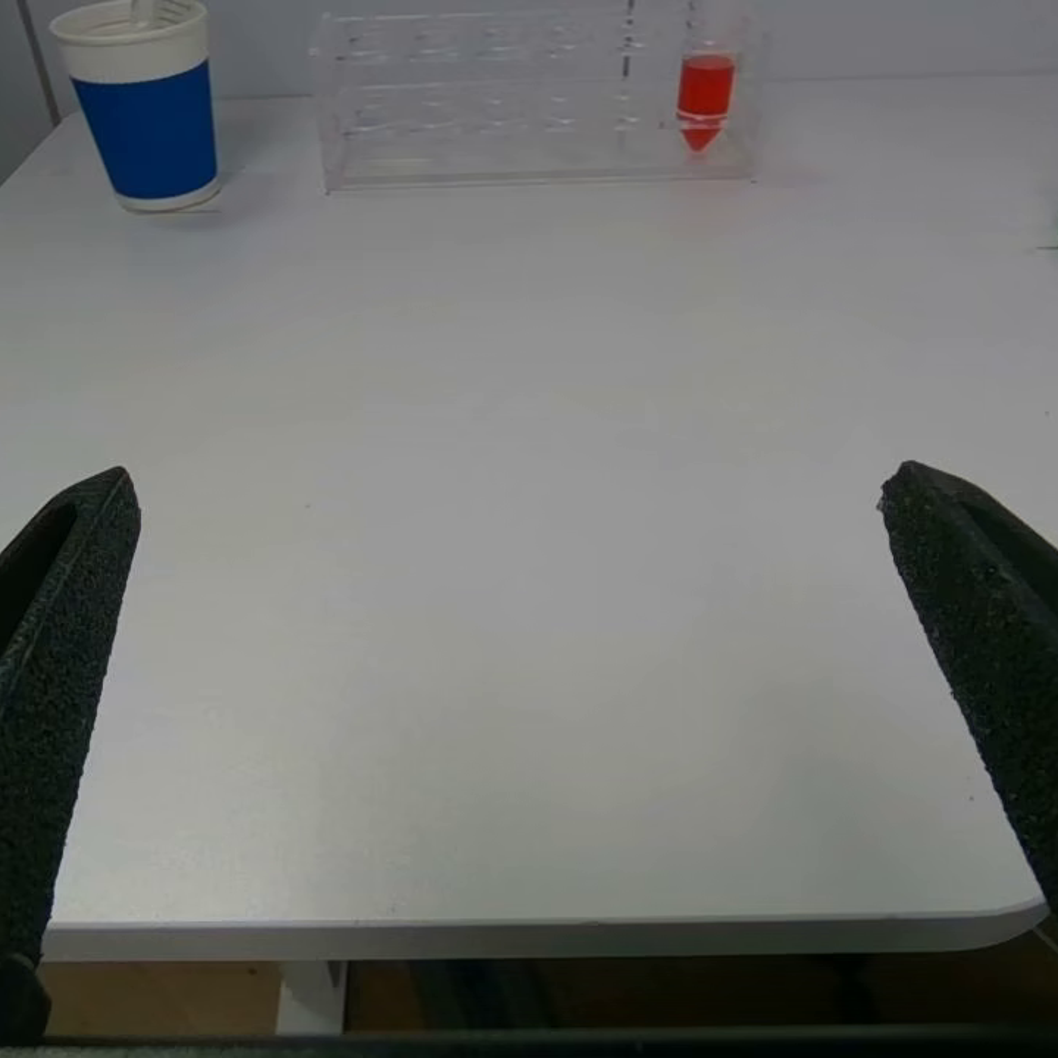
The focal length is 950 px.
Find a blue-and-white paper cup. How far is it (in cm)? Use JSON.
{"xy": [134, 63], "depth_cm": 46.7}
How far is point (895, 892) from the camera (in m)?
0.213
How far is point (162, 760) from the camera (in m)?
0.250
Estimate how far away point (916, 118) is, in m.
0.568
